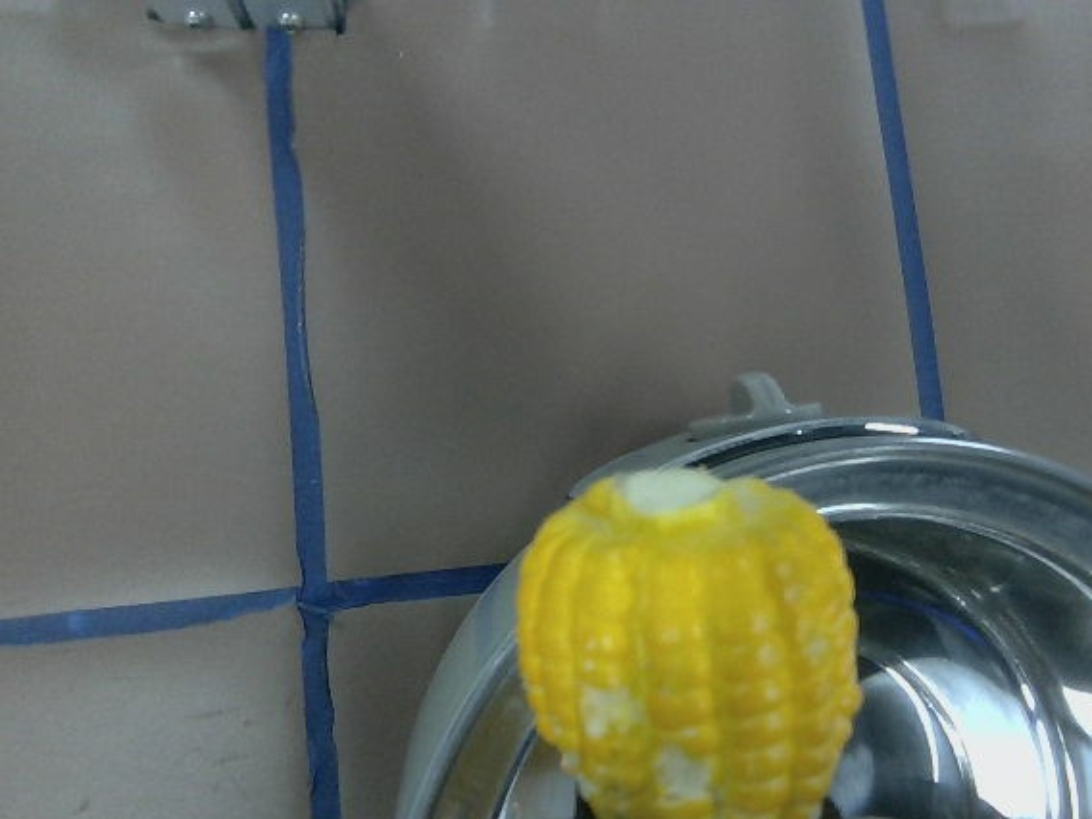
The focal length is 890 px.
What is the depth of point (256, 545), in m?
0.316
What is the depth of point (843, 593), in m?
0.130
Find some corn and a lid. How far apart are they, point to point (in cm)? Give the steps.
Corn: at (685, 616), depth ≈ 12.1 cm
Lid: at (1044, 652), depth ≈ 27.6 cm
Difference across the image ≈ 12.8 cm
Depth difference = 27.6 - 12.1 = 15.5 cm
Straight-line distance = √(difference across the image² + depth difference²) = √(12.8² + 15.5²) = 20.1 cm
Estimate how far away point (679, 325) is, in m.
0.346
